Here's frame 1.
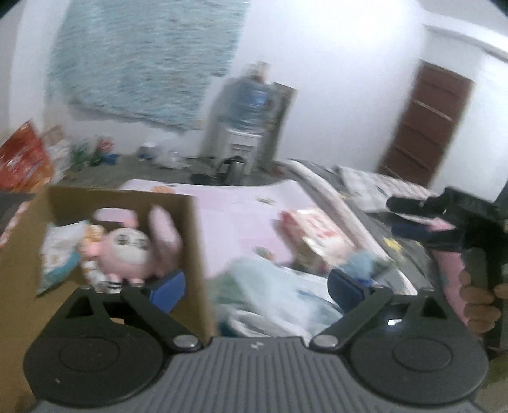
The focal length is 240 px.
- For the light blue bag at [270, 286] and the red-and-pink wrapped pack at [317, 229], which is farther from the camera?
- the red-and-pink wrapped pack
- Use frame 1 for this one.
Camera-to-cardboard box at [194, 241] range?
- 313 millimetres
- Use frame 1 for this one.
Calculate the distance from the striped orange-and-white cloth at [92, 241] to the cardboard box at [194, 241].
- 180 millimetres
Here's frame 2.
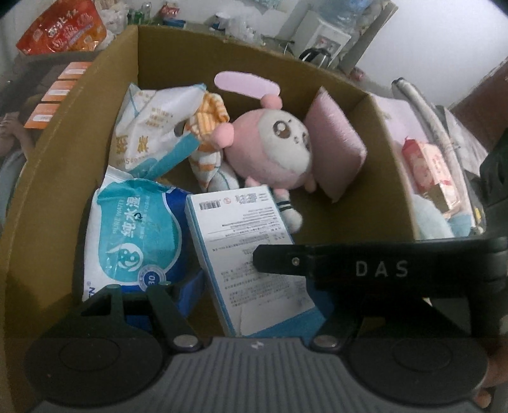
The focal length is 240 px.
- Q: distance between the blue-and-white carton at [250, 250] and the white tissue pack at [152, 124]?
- 137 millimetres
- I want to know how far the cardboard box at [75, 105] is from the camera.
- 108 millimetres
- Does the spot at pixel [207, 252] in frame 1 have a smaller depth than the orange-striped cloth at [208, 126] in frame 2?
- no
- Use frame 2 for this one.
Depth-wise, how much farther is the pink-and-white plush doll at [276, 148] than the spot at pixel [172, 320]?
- 131 millimetres
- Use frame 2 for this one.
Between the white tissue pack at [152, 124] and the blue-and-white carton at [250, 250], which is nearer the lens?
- the blue-and-white carton
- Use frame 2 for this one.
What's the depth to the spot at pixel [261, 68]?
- 221 millimetres
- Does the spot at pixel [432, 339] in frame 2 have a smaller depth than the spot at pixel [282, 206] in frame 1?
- yes
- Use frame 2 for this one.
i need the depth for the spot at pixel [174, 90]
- 197 millimetres
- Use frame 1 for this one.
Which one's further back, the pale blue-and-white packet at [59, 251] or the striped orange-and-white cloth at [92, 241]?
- the striped orange-and-white cloth
